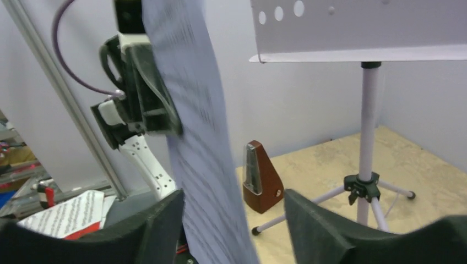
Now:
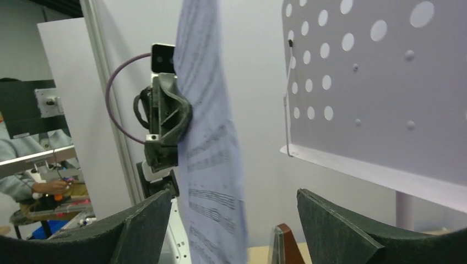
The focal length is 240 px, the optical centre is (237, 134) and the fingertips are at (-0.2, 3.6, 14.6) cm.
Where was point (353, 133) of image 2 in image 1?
[326, 23]
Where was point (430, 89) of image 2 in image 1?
out of view
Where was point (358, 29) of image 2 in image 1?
out of view
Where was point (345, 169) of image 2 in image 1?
[319, 58]
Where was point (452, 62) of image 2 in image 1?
out of view
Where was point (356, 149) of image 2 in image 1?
[328, 40]
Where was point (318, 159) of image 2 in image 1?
[291, 58]
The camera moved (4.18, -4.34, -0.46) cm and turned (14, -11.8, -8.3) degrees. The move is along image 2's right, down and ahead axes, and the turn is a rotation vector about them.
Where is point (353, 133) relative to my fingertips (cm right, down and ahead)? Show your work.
Match in image 1: (326, 23)
Lens distortion: small
With the camera's turn undone = (326, 23) rotated by (-14, 11.8, 8.3) degrees = (390, 98)
Parallax in x = 390 − 353 = 37 px
Pixels from centre = 390 − 237 = 153 px
Depth = (focal length × move right − pixels from centre × move ahead) / parallax = (240 × 4.18 − 153 × (-0.46)) / 37 = (1003.2 − (-70.38)) / 37 = 1073.58 / 37 = 29.0 cm
Right of the camera ≈ 14.1 cm
Down from the camera ≈ -0.2 cm
Offset = (right, down, depth) − fingertips = (14.1, -0.2, 29.0) − (-0.2, 3.6, 14.6) = (14.3, -3.8, 14.4) cm
Between the fingers? no
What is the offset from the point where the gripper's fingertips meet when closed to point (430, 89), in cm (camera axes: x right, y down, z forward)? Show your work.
Match in image 1: out of view, so can't triangulate
Depth ≈ 20.0 cm
Right of the camera ≈ 16.4 cm
Down from the camera ≈ -3.9 cm
Offset = (right, down, depth) − fingertips = (16.4, -3.9, 20.0) − (-0.2, 3.6, 14.6) = (16.6, -7.5, 5.4) cm
Between the fingers? no
